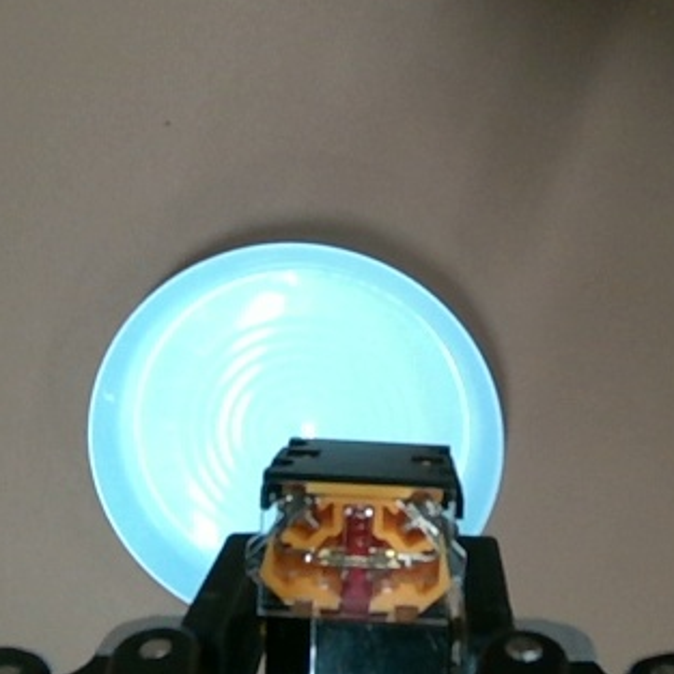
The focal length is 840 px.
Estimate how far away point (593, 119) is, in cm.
36.6
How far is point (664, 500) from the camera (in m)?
0.403
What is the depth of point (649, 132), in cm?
36.8
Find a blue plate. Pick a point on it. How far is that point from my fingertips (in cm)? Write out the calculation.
Where the fingertips would meet: at (359, 611), depth ≈ 16.4 cm
Blue plate: at (268, 345), depth ≈ 37.4 cm
Forward = object depth − fingertip depth = 37.4 − 16.4 = 21.0 cm
Right of the fingertips ≈ -5.4 cm
Down from the fingertips ≈ -4.0 cm
Distance = √(forward² + right² + down²) = √(21.0² + (-5.4)² + (-4.0)²) = 22.0 cm
